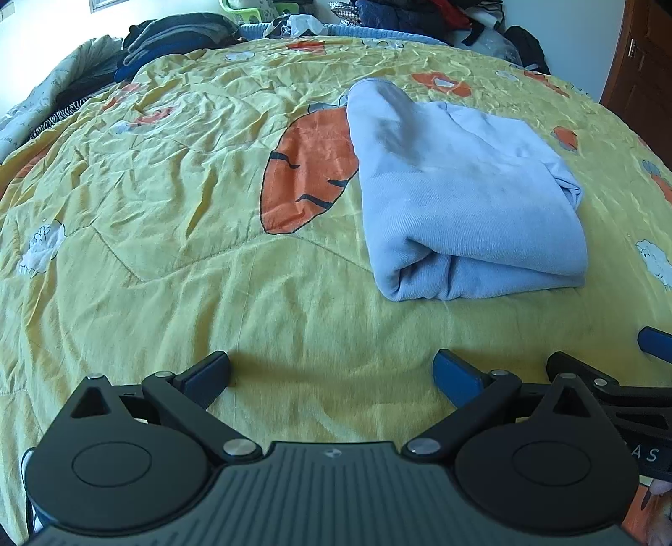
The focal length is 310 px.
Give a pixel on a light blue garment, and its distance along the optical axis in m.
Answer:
[457, 197], 0.149 m

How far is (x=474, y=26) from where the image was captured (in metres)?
1.20

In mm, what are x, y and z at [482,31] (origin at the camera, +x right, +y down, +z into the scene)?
(846, -1385, 1198)

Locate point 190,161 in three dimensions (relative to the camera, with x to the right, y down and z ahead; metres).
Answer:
(-0.127, -0.106, 0.251)

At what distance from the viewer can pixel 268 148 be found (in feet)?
0.83

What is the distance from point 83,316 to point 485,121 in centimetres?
37.0

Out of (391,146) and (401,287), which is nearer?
(401,287)

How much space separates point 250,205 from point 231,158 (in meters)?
0.07

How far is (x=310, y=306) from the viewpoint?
0.16 metres

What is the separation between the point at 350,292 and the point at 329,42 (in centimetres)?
67.3

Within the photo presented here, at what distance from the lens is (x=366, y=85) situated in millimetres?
273

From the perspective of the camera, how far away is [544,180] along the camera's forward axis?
0.16 m

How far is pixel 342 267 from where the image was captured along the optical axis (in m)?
0.18

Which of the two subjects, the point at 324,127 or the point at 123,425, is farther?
the point at 324,127

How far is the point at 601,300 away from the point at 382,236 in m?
0.17

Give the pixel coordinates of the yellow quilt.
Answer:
[167,209]

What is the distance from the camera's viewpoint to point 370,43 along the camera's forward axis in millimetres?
579

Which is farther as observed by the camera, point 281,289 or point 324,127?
point 324,127

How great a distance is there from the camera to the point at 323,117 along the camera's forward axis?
29.8cm
